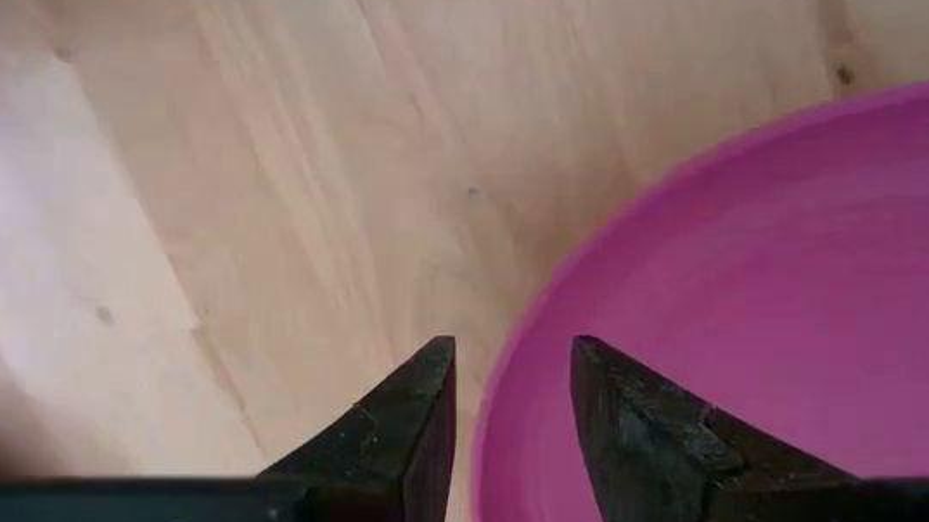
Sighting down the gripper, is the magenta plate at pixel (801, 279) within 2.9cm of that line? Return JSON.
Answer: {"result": false}
